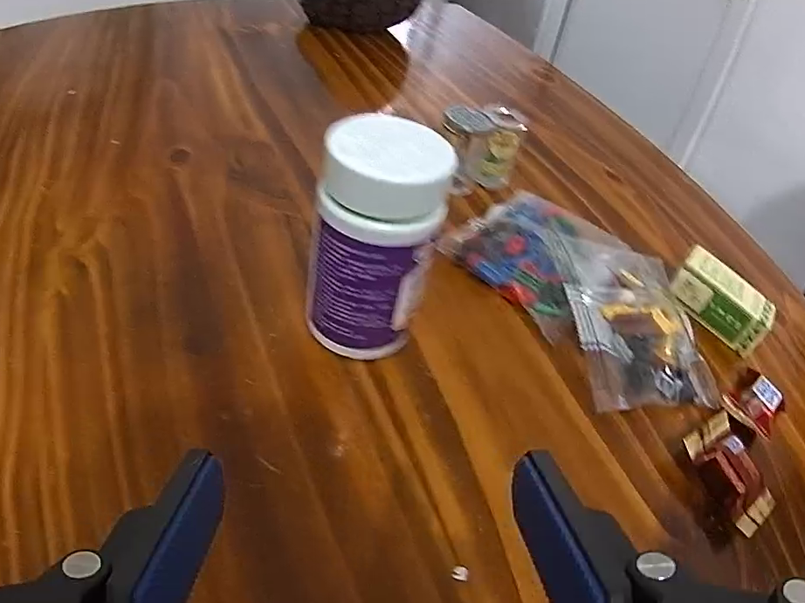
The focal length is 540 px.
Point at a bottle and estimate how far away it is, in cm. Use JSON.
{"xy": [373, 236], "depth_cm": 18.8}
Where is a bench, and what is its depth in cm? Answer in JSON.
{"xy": [72, 227], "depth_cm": 27.2}
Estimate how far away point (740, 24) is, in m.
1.13
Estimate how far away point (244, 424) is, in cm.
20.9
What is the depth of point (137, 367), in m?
0.22
